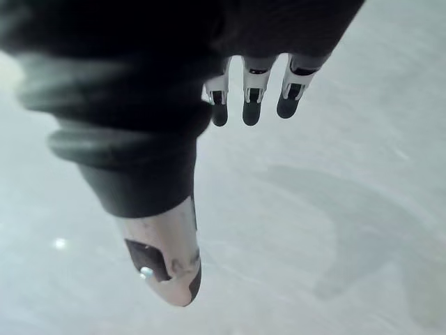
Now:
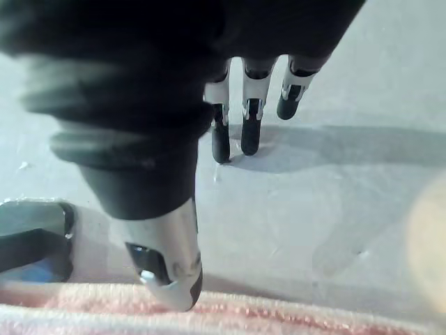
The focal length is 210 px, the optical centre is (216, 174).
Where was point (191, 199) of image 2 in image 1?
on the gripper
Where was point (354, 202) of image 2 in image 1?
hidden
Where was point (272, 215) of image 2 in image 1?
[124, 279]
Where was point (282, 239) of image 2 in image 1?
[132, 300]
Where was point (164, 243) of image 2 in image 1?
on the gripper
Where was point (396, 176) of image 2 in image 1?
[219, 239]
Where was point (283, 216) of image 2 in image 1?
[135, 279]
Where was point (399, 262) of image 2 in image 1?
[224, 307]
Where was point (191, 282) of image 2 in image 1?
on the gripper
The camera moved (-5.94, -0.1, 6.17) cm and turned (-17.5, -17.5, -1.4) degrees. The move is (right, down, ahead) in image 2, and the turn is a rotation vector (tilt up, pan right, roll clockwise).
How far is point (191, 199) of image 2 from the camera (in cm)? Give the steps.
In image 1: it moves with the camera, so can't triangulate
Estimated depth ~ 6.8 cm
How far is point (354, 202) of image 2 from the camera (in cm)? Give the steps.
In image 1: hidden, so can't triangulate
Estimated depth ~ 14.8 cm
